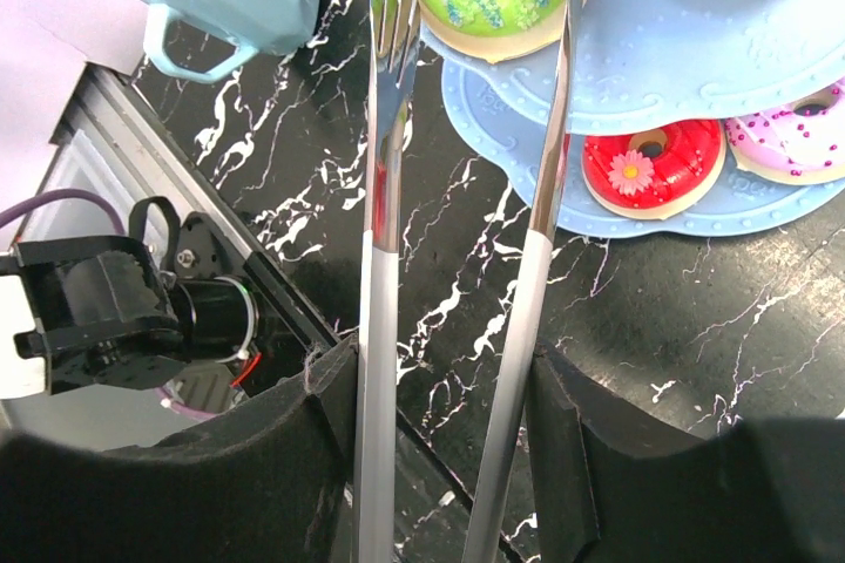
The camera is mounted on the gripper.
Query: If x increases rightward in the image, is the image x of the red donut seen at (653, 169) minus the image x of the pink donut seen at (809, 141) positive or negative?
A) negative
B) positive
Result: A)
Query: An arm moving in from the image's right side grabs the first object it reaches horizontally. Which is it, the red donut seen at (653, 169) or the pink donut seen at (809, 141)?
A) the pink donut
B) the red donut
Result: A)
